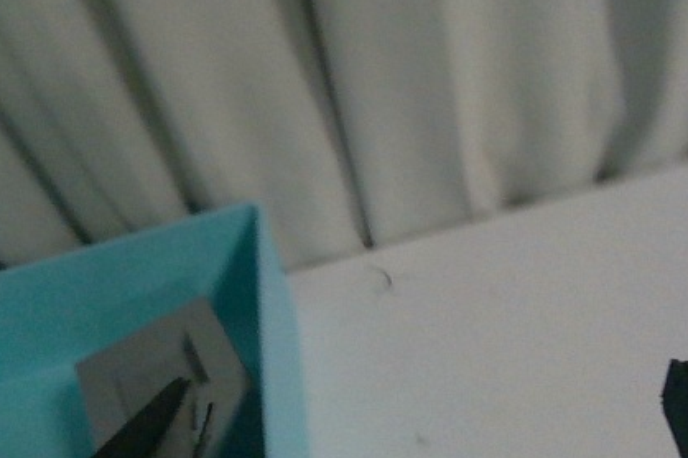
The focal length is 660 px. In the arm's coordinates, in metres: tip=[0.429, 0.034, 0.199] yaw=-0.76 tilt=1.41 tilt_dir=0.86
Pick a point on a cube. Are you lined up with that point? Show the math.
Cube: at (145, 371)
Going straight down, the gripper lands: below the picture
Offset right in the picture ~ -0.181 m
Offset up in the picture ~ 0.181 m
Picture right, in the arm's axes = (cos(yaw), sin(yaw)) = (cos(-0.76), sin(-0.76)) = (0.725, -0.689)
Picture up, in the arm's axes = (-sin(yaw), cos(yaw)) = (0.689, 0.725)
Move = offset right * picture right + offset up * picture up = -0.181 * (0.725, -0.689) + 0.181 * (0.689, 0.725) = (-0.007, 0.256) m
Goal = tip + move = (0.429, 0.034) + (-0.007, 0.256) = (0.422, 0.290) m
Length of the move = sqrt((-0.007)**2 + 0.256**2) = 0.256 m
Lined up (within 0.02 m)? 0.256 >= 0.02, so no
